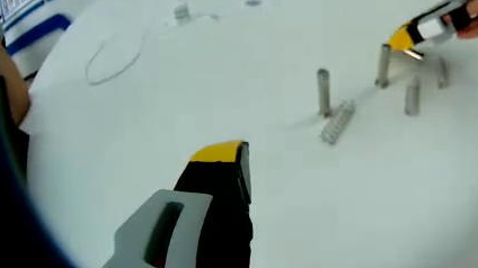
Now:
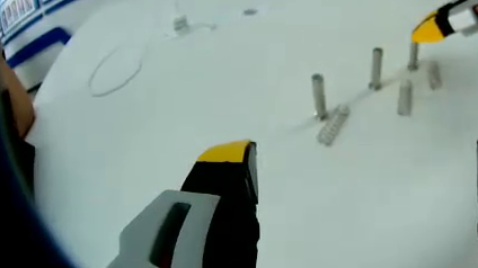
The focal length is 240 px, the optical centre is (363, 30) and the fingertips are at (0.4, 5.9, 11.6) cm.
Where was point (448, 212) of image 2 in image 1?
[451, 213]
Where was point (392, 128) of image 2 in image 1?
[398, 128]
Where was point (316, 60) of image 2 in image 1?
[320, 54]
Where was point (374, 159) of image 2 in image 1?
[380, 159]
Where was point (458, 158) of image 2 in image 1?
[464, 159]
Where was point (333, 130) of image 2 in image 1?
[337, 128]
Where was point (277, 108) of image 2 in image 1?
[279, 104]
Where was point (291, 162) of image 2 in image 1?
[292, 161]
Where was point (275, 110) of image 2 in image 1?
[277, 106]
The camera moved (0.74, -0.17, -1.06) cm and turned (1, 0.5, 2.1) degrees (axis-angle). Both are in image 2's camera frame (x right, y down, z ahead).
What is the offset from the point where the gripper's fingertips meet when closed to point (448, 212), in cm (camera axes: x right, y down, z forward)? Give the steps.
Match in image 1: (451, 213)
Lens distortion: too large to triangulate
Estimated depth ≈ 15.3 cm
Right of the camera ≈ 7.3 cm
Down from the camera ≈ 15.7 cm
Offset = (right, down, depth) − fingertips = (7.3, 15.7, 15.3) − (0.4, 5.9, 11.6) = (6.9, 9.8, 3.7) cm
Would closing now pinch that exact spot? no
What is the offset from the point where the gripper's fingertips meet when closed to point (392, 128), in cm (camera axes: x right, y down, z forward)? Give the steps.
Match in image 1: (398, 128)
Lens distortion: small
With the camera's turn undone = (398, 128) rotated by (-1, -0.5, -2.1) degrees = (400, 131)
Parallax in x = 400 − 392 = 8 px, too small to triangulate
Estimated depth ≈ 24.6 cm
Right of the camera ≈ 3.3 cm
Down from the camera ≈ 10.8 cm
Offset = (right, down, depth) − fingertips = (3.3, 10.8, 24.6) − (0.4, 5.9, 11.6) = (2.9, 4.9, 13.0) cm
Would closing now pinch that exact spot? no
